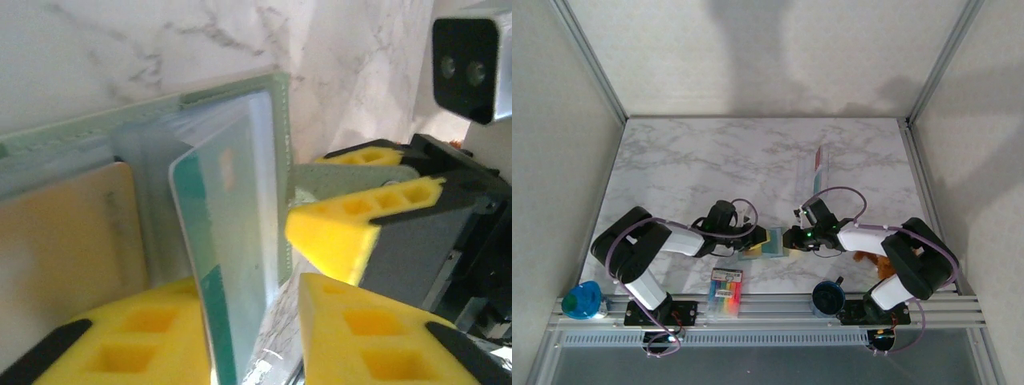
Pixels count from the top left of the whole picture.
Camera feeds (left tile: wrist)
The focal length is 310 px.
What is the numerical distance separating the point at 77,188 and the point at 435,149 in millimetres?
158

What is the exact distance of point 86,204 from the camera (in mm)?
69

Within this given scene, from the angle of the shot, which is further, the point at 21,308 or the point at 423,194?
the point at 423,194

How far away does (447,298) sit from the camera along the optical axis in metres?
0.140

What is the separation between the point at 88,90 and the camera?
0.066 m

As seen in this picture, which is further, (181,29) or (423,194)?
(423,194)

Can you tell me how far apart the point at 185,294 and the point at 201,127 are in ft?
0.153

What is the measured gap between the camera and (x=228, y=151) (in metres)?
0.098

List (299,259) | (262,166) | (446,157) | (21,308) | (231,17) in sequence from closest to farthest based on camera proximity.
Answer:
1. (21,308)
2. (231,17)
3. (262,166)
4. (446,157)
5. (299,259)

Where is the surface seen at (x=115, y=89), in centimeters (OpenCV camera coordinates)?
(-3.2, -2.3, 7.1)

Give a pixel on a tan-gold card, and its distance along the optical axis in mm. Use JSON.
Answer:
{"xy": [56, 241], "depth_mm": 65}

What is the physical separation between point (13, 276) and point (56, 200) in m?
0.016

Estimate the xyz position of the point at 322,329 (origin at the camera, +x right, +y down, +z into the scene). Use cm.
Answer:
(1.4, 2.8, 6.3)

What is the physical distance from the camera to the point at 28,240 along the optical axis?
6.1 cm

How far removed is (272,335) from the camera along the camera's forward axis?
0.185 meters

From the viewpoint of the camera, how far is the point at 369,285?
0.410 ft

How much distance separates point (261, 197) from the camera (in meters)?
0.122

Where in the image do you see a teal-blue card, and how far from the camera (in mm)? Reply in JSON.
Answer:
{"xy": [233, 241], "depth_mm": 100}

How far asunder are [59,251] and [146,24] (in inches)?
2.19
